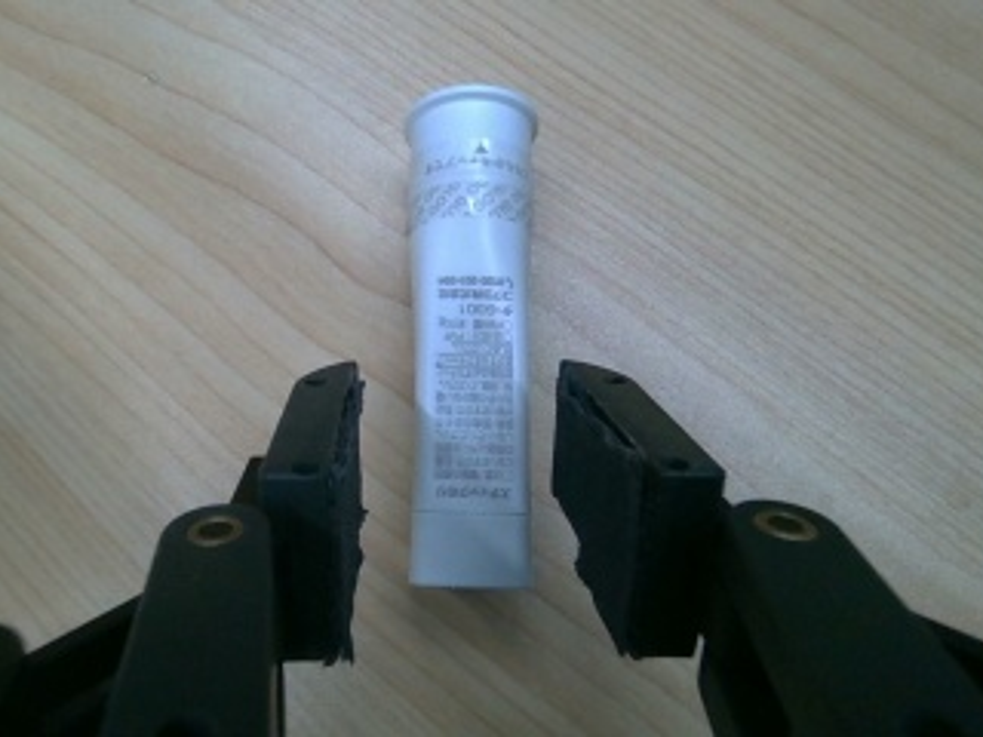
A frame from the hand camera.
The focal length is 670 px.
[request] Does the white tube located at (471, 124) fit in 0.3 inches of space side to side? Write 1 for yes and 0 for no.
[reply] 0
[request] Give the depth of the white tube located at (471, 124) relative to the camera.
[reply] 0.120 metres
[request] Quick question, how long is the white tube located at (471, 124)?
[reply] 0.087 metres
